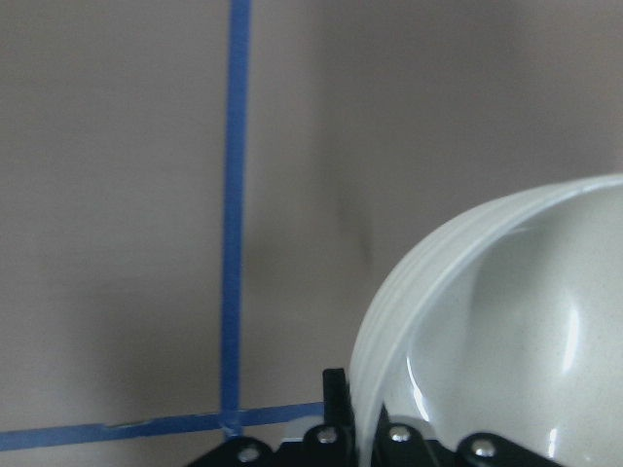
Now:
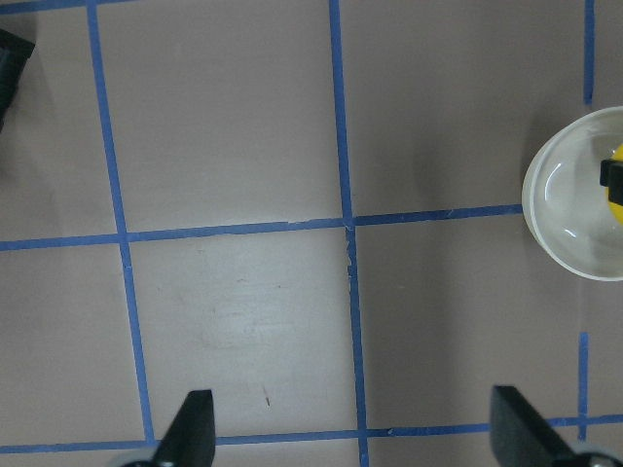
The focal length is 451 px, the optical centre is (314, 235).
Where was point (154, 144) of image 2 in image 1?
out of view
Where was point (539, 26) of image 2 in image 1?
[562, 87]
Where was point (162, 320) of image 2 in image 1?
out of view
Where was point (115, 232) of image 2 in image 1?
out of view
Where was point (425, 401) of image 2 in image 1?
out of view
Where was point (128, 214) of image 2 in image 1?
out of view
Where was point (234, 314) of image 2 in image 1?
out of view
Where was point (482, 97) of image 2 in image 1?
[465, 198]
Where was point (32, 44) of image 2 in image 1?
out of view
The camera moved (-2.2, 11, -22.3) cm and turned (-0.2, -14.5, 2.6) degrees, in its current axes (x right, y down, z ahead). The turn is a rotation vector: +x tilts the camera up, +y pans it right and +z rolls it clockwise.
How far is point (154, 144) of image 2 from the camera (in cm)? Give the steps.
Same point in image 1: out of view, so can't triangulate
Depth ≈ 46.5 cm
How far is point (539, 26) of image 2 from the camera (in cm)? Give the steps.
Same point in image 1: (562, 87)
Lens distortion: small
Without the rotation = (562, 87) rotated by (0.2, 14.5, -2.6) degrees = (730, 39)
Parallax in x = 730 − 539 = 191 px
Pixels from centre = 730 − 314 = 416 px
Depth = (focal length × move right − pixels from centre × move ahead) ÷ parallax = (451 × (-2.2) − 416 × (-22.3)) ÷ 191 = (-992.2 − (-9276.8)) ÷ 191 = 8284.6 ÷ 191 = 43.4 cm
